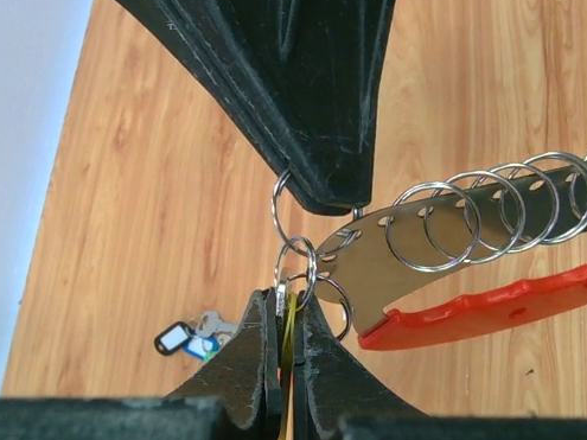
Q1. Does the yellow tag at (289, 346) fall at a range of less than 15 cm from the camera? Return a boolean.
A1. True

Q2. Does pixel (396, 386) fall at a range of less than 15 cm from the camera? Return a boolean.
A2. False

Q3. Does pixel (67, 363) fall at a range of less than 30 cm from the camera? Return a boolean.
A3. False

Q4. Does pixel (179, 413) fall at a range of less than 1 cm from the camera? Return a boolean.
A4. False

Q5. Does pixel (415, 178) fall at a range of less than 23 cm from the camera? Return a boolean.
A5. False

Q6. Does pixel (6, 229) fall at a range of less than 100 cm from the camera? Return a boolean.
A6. True

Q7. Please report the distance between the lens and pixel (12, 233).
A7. 69.9 cm

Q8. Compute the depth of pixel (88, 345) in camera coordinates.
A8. 55.9 cm

